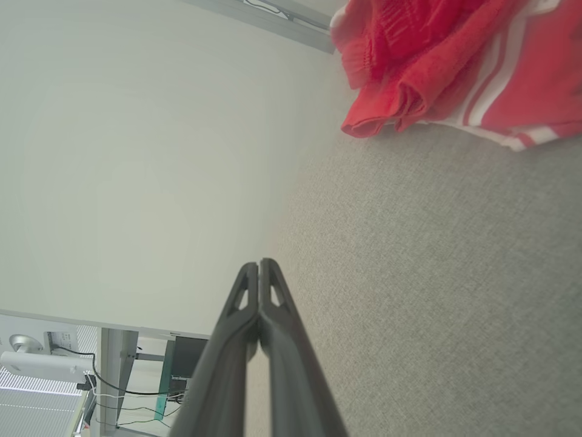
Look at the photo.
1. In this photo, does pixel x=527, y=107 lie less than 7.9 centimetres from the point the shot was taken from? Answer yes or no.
No
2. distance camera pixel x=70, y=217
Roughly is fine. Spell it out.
Seventy-eight centimetres
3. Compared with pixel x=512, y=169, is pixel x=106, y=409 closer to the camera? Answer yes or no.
No
